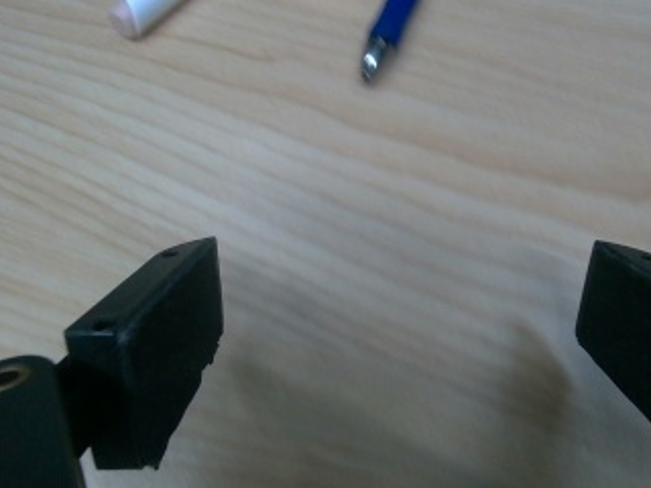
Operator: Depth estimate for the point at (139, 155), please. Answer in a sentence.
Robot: The point at (139, 155) has a depth from the camera of 5.5 in.
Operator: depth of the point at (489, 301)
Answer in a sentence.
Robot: The distance from the camera to the point at (489, 301) comes out to 4.4 in.
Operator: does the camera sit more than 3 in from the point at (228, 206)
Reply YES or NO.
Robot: YES
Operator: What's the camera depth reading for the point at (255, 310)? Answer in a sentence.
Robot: Along the camera's viewing axis, the point at (255, 310) is 4.6 in out.
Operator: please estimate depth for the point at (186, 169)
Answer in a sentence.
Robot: The range from the camera to the point at (186, 169) is 5.4 in.
